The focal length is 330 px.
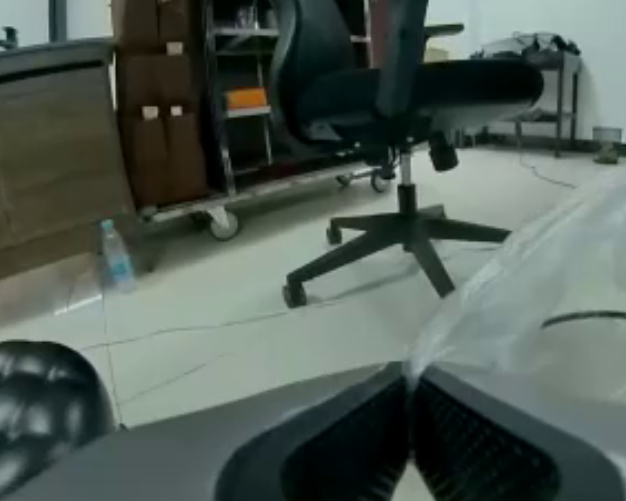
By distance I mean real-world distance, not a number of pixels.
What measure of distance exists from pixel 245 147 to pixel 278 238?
623 mm

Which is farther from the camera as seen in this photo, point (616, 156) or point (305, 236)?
point (616, 156)

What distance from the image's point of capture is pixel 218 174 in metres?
1.249

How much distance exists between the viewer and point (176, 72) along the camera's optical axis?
3.408ft

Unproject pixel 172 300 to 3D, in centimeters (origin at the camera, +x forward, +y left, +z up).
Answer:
(97.6, 40.0, -14.3)

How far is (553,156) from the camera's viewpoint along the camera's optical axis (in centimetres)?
213.5

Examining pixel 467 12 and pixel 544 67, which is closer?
pixel 544 67

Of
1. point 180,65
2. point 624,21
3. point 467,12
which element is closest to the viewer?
point 180,65

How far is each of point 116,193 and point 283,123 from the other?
0.668 meters

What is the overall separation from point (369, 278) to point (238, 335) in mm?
369

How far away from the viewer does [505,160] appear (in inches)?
84.81

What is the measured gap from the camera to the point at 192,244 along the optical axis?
137.6 centimetres

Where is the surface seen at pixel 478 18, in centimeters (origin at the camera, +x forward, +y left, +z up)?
(248.9, -147.6, 225.7)

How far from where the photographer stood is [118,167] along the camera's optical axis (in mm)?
1019

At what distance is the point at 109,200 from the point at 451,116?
101.8 cm

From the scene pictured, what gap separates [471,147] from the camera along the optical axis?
111.21 inches

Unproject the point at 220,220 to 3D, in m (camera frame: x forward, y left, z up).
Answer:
(1.306, 0.349, 0.109)

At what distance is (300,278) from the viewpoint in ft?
2.645

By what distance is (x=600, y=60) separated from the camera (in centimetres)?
174.1

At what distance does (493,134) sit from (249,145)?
2.432m

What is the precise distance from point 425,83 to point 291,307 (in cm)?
58.8

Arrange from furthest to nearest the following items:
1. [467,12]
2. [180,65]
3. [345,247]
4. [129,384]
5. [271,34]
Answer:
[467,12]
[271,34]
[180,65]
[345,247]
[129,384]

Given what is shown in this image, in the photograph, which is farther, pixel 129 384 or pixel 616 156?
pixel 616 156
